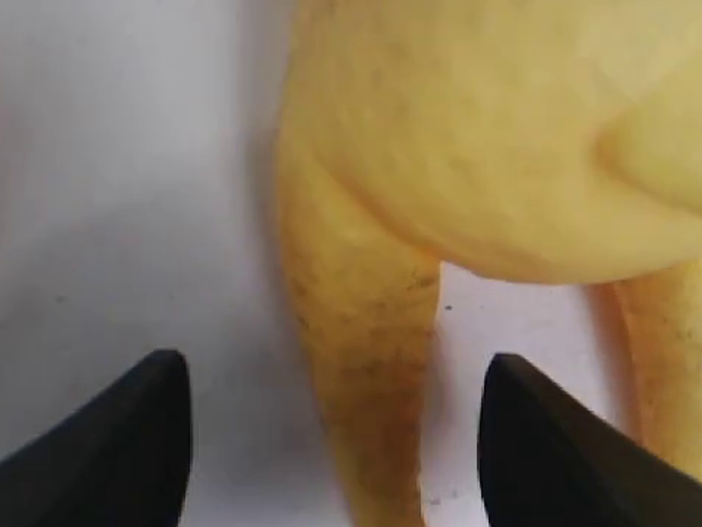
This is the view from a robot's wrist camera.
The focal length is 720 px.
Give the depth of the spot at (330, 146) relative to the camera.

10.0 cm

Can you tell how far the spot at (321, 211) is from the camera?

10.8 cm

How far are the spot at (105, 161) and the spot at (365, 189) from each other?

6.1 cm

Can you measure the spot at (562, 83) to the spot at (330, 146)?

3.4 cm

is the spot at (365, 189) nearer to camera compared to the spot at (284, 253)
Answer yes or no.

yes

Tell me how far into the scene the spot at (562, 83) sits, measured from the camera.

7.6 cm

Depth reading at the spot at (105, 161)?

13.5 cm

